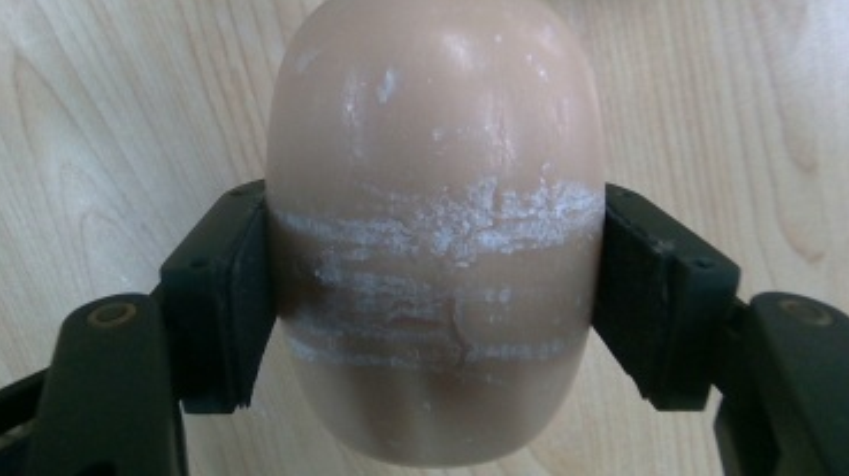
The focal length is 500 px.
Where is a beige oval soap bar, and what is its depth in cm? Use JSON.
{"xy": [436, 196], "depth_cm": 6.4}
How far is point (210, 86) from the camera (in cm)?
14.1
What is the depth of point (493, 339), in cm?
6.9
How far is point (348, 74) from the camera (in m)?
0.07
